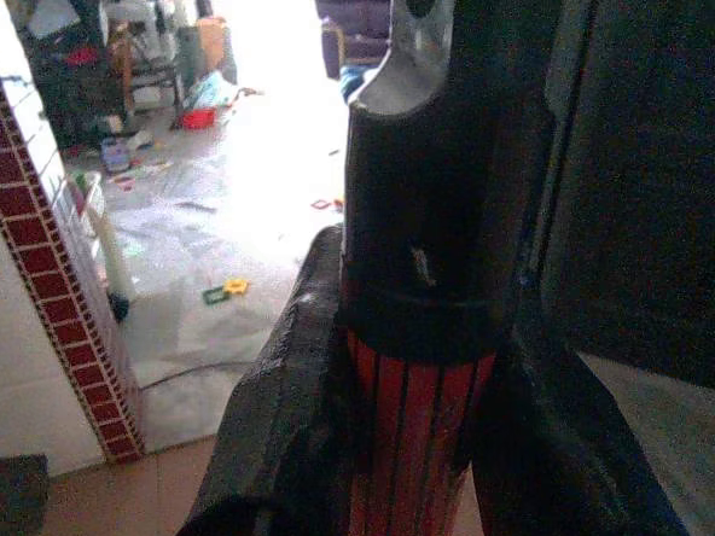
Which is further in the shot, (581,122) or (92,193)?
(92,193)

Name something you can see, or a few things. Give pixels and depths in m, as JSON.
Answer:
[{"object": "red handle", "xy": [416, 455], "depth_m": 0.069}]

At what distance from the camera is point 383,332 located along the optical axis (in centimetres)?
6.1

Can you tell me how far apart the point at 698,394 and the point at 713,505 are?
0.26 metres

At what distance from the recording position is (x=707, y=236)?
0.89m

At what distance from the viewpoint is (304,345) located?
6.5cm

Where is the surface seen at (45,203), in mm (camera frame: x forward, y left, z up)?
(685, 432, 90)

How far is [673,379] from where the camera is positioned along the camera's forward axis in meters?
1.05

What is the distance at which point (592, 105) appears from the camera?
88.8 cm

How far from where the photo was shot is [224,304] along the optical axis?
4.370ft

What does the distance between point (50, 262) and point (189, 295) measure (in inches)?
25.88

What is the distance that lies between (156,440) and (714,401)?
3.719 feet

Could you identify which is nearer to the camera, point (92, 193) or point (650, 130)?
point (650, 130)

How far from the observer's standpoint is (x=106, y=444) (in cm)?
90.8

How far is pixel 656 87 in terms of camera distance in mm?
834

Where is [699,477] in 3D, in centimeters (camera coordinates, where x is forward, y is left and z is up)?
(85.7, -61.0, -37.4)
